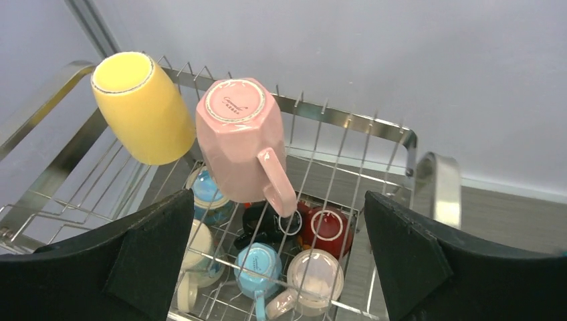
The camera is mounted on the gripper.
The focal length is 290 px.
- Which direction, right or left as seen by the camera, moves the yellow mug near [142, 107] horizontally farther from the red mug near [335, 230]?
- Left
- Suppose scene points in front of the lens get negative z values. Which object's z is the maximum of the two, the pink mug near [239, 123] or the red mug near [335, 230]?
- The pink mug
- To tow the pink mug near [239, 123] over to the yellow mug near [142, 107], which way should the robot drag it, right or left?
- Left
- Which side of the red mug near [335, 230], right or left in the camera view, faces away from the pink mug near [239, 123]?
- Right
